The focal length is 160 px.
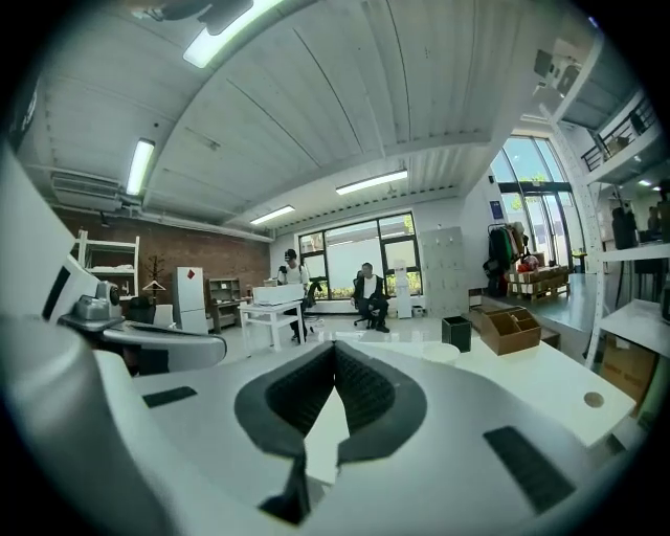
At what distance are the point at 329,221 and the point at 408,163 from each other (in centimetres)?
248.9

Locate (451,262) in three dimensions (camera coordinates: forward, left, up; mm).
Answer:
(2723, -2356, 71)

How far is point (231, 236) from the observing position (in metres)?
3.95

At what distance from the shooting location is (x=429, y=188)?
10.332 feet

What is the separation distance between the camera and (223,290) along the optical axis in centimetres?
355.7

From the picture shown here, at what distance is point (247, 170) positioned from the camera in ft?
6.84

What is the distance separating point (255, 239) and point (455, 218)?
17.238 feet

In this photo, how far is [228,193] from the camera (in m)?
2.56

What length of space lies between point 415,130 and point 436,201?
2199mm

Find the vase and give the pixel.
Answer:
(441, 354)

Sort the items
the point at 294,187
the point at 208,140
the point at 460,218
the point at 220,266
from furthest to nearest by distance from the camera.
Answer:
the point at 220,266 > the point at 460,218 > the point at 294,187 > the point at 208,140

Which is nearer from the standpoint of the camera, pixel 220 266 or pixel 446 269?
pixel 446 269

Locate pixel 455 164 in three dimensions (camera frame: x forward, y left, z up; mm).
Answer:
(2201, -2276, 1880)

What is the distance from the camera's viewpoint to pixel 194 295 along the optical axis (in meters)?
2.46

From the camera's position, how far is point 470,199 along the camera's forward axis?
9.490 ft

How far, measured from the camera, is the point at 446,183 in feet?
9.43

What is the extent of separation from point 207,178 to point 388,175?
2899mm

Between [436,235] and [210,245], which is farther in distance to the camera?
[210,245]
